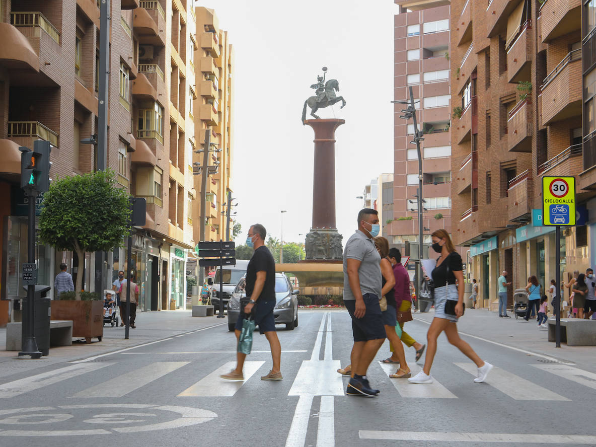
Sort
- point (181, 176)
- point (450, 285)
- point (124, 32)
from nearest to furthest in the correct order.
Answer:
1. point (450, 285)
2. point (124, 32)
3. point (181, 176)

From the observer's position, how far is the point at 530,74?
35495 mm

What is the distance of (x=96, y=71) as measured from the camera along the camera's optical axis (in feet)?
104

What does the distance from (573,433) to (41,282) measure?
2265cm

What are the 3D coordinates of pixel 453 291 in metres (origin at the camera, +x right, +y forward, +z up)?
(1.75, 9.28, -0.76)

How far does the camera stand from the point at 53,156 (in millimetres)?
25502

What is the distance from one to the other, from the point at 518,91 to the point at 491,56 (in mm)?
5580

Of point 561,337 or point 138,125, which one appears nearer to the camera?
point 561,337

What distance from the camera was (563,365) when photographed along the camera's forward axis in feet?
39.2

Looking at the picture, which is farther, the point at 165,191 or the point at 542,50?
the point at 165,191

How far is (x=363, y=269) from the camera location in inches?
329

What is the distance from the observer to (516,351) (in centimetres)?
1496

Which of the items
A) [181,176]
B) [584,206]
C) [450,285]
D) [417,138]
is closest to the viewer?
[450,285]

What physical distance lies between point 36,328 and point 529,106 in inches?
1016

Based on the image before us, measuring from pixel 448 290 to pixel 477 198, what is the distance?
3541cm

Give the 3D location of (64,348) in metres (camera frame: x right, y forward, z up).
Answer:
(-4.28, 15.16, -2.29)

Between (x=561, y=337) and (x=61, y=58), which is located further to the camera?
(x=61, y=58)

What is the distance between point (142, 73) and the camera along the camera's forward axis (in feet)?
131

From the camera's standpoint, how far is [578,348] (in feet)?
50.5

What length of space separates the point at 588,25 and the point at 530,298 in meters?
8.82

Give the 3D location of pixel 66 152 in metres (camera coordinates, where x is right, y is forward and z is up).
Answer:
(-7.58, 27.13, 2.32)

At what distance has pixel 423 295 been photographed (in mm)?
11467

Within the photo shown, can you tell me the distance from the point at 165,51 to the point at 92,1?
44.3 feet
